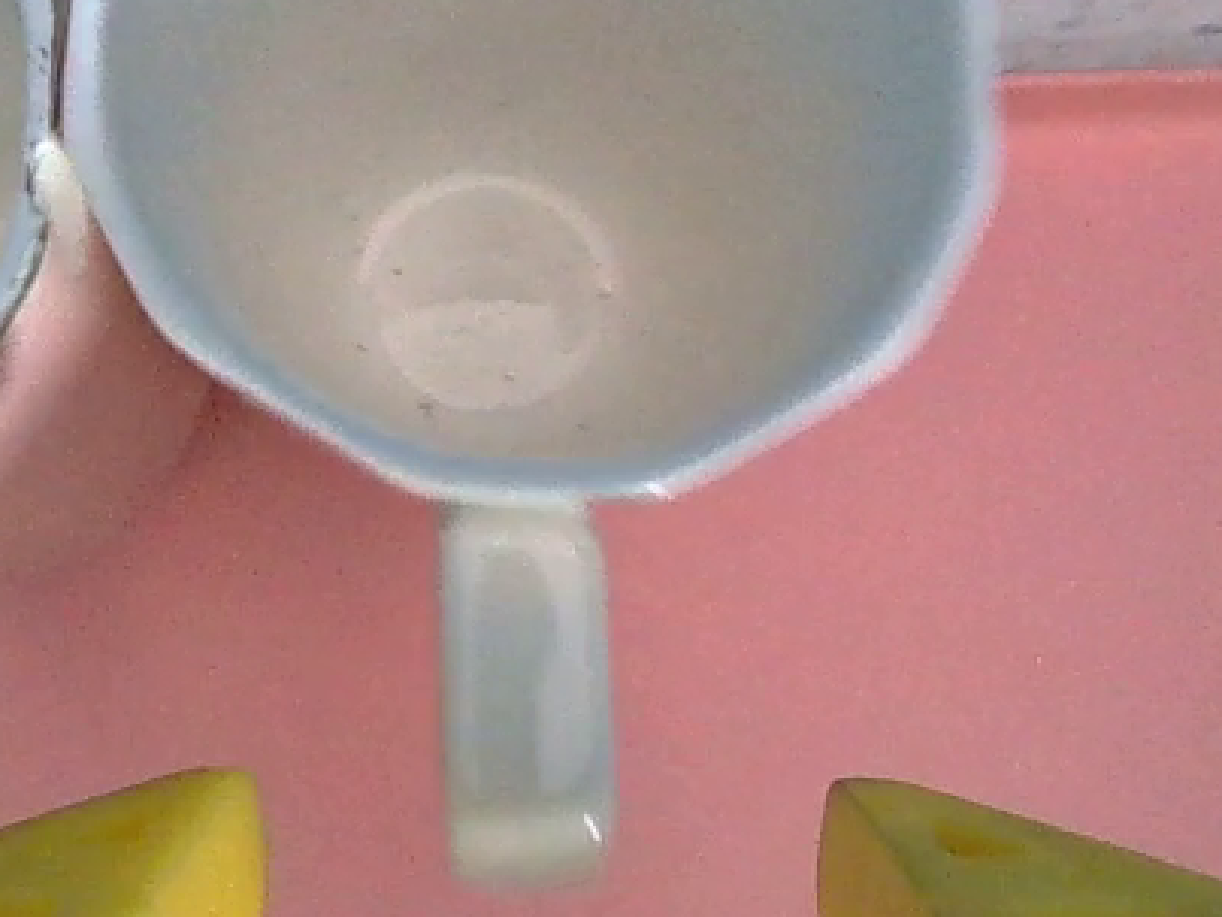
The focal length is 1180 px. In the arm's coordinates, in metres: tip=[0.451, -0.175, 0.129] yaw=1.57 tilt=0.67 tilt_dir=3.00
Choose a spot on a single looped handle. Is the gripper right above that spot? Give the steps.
Single looped handle: pixel (527, 697)
Going straight down, the gripper lands at: (527, 820)
Offset right in the image ~ 0.000 m
Offset up in the image ~ 0.010 m
Image right, in the arm's axes = (cos(yaw), sin(yaw)) = (cos(1.57), sin(1.57)) = (0.001, 1.000)
Image up, in the arm's axes = (-sin(yaw), cos(yaw)) = (-1.000, 0.001)
Move = offset right * image right + offset up * image up = 0.000 * (0.001, 1.000) + 0.010 * (-1.000, 0.001) = (-0.010, 0.000) m
New position = tip + move = (0.451, -0.175) + (-0.010, 0.000) = (0.441, -0.175) m
Distance to move = sqrt((-0.010)**2 + 0.000**2) = 0.010 m
Lined up (within 0.02 m)? 0.010 < 0.02, so yes
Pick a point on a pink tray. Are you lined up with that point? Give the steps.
Pink tray: pixel (1190, 561)
Going straight down, the gripper lands at: (527, 820)
Offset right in the image ~ 0.130 m
Offset up in the image ~ 0.029 m
Image right, in the arm's axes = (cos(yaw), sin(yaw)) = (cos(1.57), sin(1.57)) = (0.001, 1.000)
Image up, in the arm's axes = (-sin(yaw), cos(yaw)) = (-1.000, 0.001)
Move = offset right * image right + offset up * image up = 0.130 * (0.001, 1.000) + 0.029 * (-1.000, 0.001) = (-0.029, 0.130) m
New position = tip + move = (0.451, -0.175) + (-0.029, 0.130) = (0.422, -0.045) m
Distance to move = sqrt((-0.029)**2 + 0.130**2) = 0.133 m
Lined up (within 0.02 m)? 0.133 >= 0.02, so no
